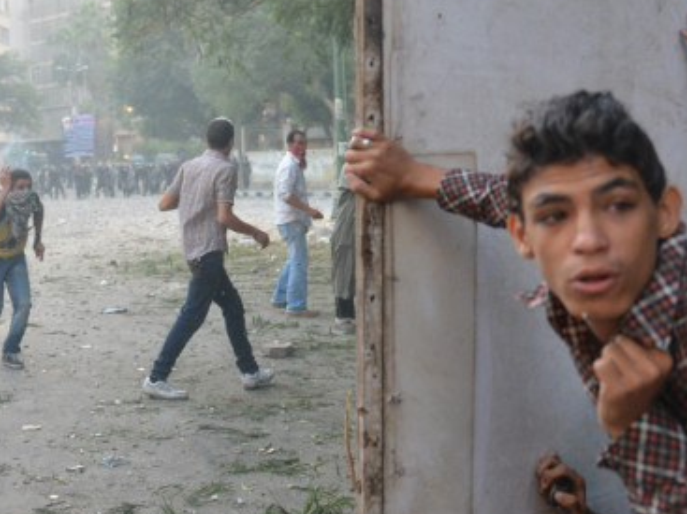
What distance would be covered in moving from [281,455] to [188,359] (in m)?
2.95

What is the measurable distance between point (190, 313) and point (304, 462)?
1799 mm

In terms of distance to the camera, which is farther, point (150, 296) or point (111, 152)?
point (111, 152)

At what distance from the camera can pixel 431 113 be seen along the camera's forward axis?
2223 millimetres

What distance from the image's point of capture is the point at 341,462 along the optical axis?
592cm

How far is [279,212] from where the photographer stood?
11.0m

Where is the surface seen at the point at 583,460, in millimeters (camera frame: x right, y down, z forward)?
(458, 398, 2477)

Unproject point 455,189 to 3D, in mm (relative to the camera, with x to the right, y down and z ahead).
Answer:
(183, -113, 2113)

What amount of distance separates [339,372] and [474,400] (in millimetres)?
6011

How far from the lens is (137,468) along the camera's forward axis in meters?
5.92

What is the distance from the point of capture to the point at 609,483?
2523 mm

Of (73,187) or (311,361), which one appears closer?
(311,361)

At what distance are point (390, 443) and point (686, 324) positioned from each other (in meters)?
0.77

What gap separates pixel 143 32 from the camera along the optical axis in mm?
13075

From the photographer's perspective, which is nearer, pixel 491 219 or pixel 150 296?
pixel 491 219

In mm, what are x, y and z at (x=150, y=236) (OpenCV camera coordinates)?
(-3553, -383, 22369)

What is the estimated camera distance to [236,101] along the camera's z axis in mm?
46722

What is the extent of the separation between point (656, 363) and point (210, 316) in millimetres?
9939

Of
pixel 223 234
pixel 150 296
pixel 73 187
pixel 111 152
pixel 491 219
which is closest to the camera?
pixel 491 219

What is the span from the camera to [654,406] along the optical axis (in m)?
1.59

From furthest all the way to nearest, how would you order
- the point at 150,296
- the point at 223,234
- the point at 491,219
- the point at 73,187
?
the point at 73,187
the point at 150,296
the point at 223,234
the point at 491,219

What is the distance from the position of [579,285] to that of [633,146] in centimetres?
19

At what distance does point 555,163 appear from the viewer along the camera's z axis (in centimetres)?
164
